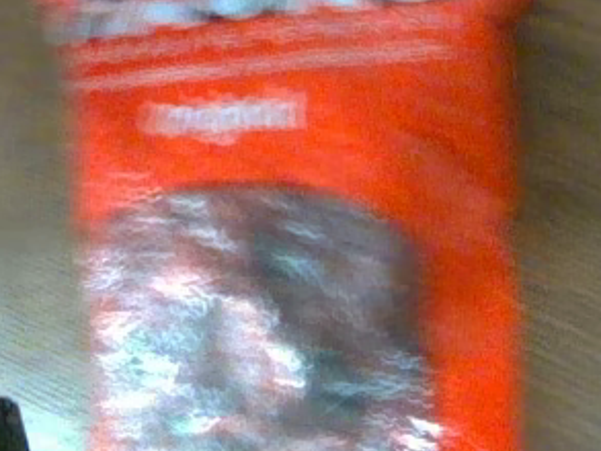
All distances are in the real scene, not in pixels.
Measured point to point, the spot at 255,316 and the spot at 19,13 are 4.6 in apart.
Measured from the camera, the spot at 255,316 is 5.2 in away.
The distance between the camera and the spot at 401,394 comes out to 4.9 in.
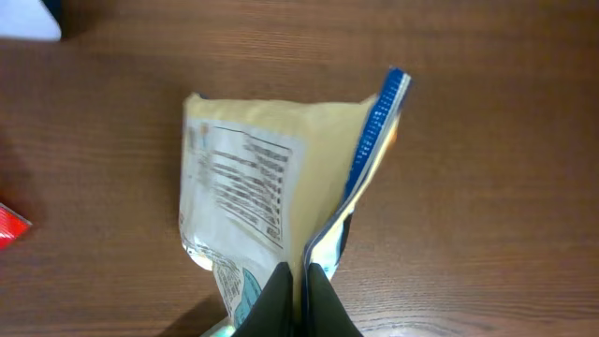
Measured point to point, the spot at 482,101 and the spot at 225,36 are 11.5 in apart.
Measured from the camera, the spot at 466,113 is 13.4 in away.
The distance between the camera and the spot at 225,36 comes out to 11.9 in.
